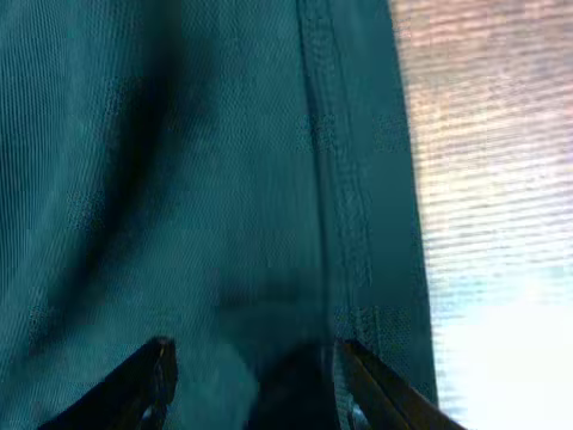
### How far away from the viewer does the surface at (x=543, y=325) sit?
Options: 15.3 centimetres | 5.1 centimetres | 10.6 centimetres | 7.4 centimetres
10.6 centimetres

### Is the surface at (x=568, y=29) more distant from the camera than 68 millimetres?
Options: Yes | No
Yes

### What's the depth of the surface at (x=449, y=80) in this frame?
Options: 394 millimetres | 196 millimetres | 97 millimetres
97 millimetres

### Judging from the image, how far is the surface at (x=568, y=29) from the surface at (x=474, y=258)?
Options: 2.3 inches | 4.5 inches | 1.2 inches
2.3 inches

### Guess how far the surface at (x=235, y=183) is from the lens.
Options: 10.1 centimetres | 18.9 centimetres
10.1 centimetres

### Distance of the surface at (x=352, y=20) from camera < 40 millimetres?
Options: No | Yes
No

